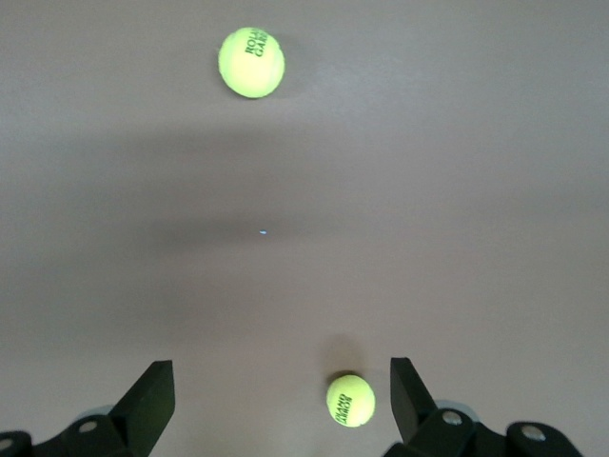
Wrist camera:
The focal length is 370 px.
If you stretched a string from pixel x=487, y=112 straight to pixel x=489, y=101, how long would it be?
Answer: Between pixel x=487, y=112 and pixel x=489, y=101, the distance is 0.5 inches.
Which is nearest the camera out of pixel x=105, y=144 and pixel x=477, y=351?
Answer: Looking at pixel x=105, y=144 and pixel x=477, y=351, the camera sits closer to pixel x=105, y=144.
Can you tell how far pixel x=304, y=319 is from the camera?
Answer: Judging by eye, pixel x=304, y=319 is 20.5 inches from the camera.
